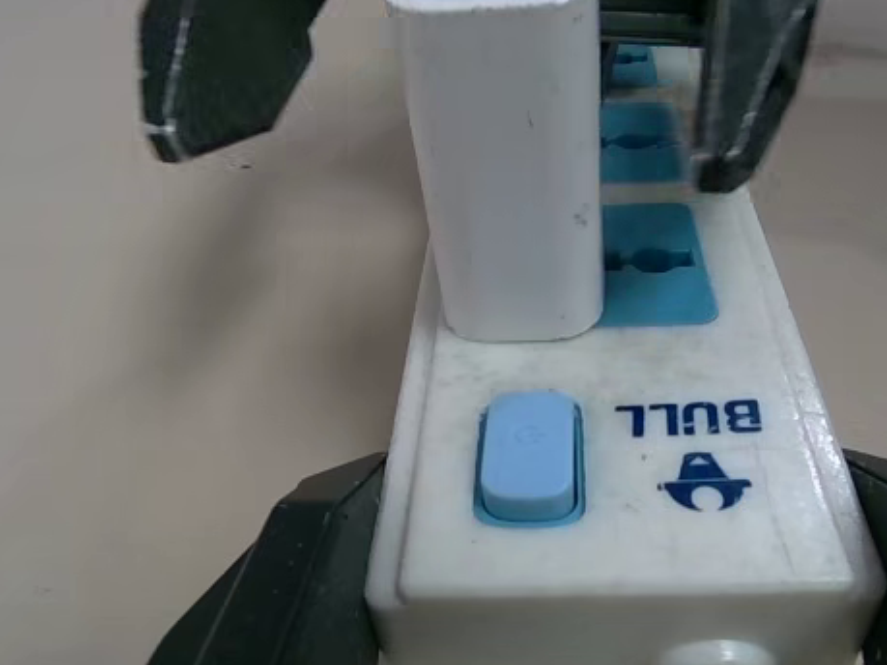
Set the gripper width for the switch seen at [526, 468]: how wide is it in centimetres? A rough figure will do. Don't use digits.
One centimetre.

